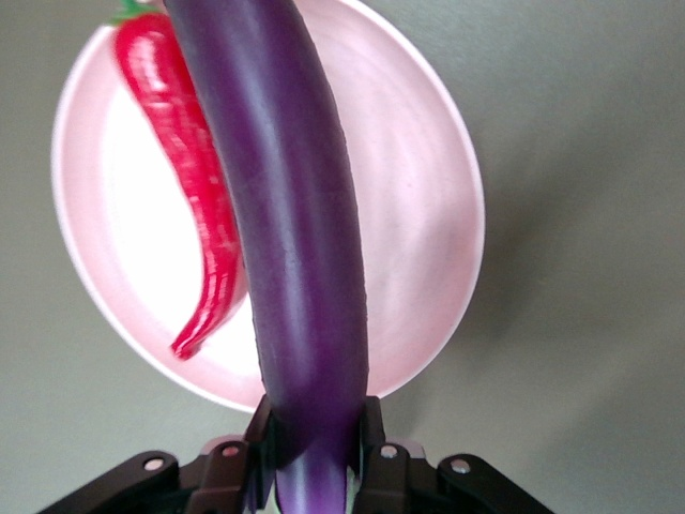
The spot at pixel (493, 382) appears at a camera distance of 213 millimetres.
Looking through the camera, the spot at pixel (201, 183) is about 171 millimetres away.
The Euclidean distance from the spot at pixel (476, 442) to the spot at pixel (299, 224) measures 190 millimetres.
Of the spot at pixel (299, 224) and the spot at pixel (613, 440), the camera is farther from the spot at pixel (613, 440).
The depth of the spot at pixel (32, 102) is 216 millimetres.
